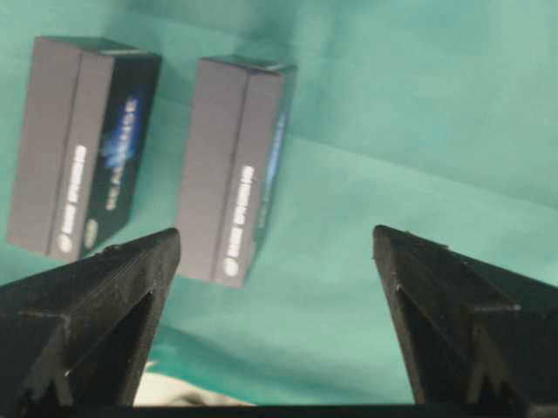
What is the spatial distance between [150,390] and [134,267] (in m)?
0.416

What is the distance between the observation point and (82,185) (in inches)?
14.50

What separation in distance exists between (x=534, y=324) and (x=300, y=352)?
407 mm

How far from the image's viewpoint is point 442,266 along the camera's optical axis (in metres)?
0.116

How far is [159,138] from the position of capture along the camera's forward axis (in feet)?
1.456

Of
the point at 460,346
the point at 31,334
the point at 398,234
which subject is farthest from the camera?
the point at 398,234

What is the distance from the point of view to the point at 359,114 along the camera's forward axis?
42.0 centimetres

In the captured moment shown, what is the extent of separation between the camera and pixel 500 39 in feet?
1.292

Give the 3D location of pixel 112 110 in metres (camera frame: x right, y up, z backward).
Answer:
(-0.105, 0.069, -0.363)

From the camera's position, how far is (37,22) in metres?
0.425

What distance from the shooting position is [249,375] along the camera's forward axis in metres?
0.494

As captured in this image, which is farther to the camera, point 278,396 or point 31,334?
point 278,396

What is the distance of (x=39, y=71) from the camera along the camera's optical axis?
348 mm

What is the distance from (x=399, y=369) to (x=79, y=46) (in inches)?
13.62

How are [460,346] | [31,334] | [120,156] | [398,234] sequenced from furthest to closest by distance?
1. [120,156]
2. [398,234]
3. [460,346]
4. [31,334]

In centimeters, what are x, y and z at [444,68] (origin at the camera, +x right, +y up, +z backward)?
(12.0, 10.7, -40.3)

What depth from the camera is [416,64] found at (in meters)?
0.405

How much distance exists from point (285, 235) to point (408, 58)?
0.163 metres

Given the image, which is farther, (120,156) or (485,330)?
(120,156)

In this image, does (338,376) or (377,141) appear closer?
(377,141)

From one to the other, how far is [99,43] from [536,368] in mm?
374

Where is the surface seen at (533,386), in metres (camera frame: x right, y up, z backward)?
(0.036, -0.024, -0.079)

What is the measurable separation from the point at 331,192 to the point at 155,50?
0.171 metres
